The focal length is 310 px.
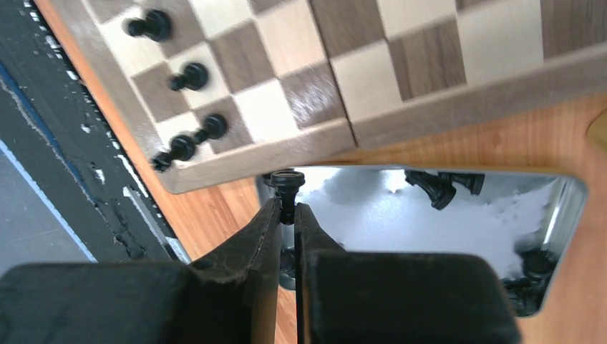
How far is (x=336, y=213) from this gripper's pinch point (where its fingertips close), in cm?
8.3

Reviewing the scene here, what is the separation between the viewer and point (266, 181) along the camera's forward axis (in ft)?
0.689

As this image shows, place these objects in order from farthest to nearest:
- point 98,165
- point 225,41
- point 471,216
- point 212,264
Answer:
1. point 98,165
2. point 471,216
3. point 225,41
4. point 212,264

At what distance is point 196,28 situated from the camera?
161 millimetres

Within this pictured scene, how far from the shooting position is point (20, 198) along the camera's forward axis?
0.312m

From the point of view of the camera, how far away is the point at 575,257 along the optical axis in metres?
0.196

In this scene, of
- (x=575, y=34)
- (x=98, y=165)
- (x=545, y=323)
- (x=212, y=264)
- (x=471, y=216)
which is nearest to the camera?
(x=212, y=264)

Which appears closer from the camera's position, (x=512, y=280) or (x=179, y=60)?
(x=179, y=60)

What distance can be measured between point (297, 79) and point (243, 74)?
0.031 metres

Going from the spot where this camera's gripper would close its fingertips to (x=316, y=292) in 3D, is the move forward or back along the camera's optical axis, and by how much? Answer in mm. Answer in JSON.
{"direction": "back", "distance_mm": 112}

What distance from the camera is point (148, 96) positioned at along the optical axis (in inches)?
7.43

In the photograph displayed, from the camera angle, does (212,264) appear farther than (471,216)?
No

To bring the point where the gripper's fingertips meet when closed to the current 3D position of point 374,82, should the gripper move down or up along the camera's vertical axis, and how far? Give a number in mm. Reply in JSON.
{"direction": "up", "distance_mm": 61}

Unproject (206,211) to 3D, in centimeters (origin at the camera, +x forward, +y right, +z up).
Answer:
(25.8, -7.9, -3.4)

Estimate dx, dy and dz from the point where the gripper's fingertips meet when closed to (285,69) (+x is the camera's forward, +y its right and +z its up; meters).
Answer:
(0.010, -0.002, 0.070)

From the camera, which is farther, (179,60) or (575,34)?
(179,60)

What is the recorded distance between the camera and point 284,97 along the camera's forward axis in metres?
0.166

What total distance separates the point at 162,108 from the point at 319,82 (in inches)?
3.99

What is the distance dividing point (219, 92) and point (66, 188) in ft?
0.702

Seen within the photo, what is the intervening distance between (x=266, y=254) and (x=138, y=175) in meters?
0.208

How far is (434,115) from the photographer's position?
15.1 cm

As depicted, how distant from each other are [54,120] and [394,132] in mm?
271

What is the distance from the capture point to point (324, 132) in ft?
0.559

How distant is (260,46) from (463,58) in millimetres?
96

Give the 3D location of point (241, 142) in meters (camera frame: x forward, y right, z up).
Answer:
(0.187, -0.036, 0.017)

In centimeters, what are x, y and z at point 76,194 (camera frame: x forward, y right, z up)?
(28.6, -21.0, -2.3)

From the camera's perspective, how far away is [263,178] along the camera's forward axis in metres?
0.211
